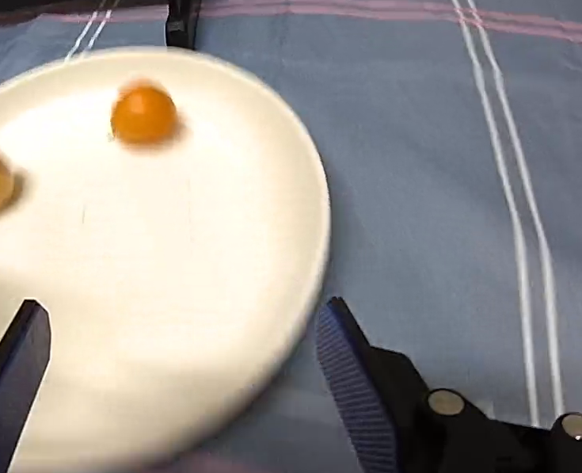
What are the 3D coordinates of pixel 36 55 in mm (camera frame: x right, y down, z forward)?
(-207, -150, 342)

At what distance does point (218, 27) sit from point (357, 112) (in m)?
0.139

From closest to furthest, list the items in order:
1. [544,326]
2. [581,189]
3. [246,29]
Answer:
[544,326] < [581,189] < [246,29]

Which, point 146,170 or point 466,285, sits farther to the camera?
point 146,170

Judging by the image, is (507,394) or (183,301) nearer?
(507,394)

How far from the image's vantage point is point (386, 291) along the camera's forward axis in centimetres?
22.3

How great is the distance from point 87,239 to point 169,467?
126 mm

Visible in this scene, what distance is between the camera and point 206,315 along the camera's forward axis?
0.705 feet

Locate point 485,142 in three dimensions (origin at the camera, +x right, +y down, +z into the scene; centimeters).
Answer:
(11.4, -5.0, 26.3)

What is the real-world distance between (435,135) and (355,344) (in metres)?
0.198

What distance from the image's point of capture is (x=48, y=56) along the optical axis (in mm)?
343

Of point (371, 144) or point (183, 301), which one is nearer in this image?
point (183, 301)

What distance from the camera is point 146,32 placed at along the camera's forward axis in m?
0.353

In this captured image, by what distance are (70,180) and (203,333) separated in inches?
5.00

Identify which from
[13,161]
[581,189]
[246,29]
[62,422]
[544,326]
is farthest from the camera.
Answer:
[246,29]

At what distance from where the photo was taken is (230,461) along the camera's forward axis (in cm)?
18.4

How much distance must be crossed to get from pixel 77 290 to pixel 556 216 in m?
0.251

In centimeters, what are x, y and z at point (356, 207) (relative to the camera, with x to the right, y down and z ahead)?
(3.4, -1.4, 24.8)

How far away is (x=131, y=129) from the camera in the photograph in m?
0.256

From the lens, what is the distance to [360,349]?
0.099 metres

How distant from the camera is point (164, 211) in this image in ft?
0.813

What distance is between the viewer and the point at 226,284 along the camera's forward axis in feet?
0.733

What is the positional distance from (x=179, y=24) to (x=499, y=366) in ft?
0.987
